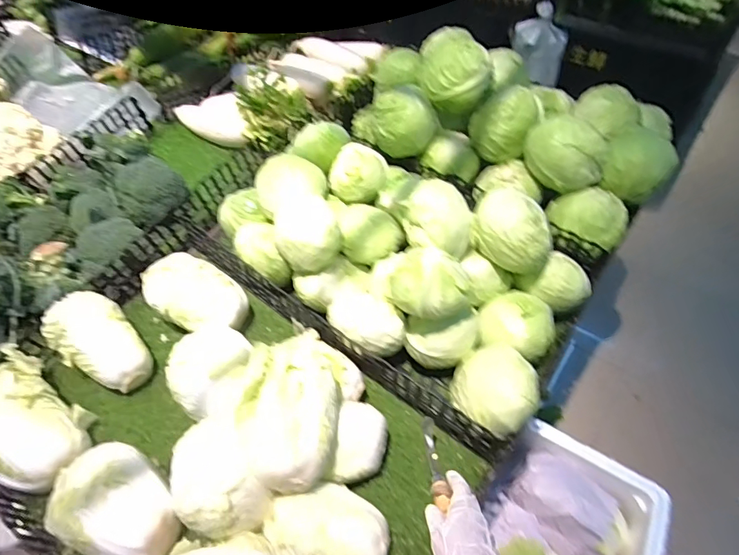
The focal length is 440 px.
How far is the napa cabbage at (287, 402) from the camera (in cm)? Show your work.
Edge pixels: (294, 336), (294, 493)
Physical span ≈ 21.5 cm
Apparent span = 493 − 336 = 157 px
Depth = focal length × physical span ÷ apparent span = 440 × 21.5 ÷ 157 = 60.3 cm
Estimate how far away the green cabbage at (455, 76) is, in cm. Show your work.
Edge pixels: (455, 28), (455, 115)
Physical span ≈ 17.9 cm
Apparent span = 115 − 28 = 87 px
Depth = focal length × physical span ÷ apparent span = 440 × 17.9 ÷ 87 = 90.5 cm
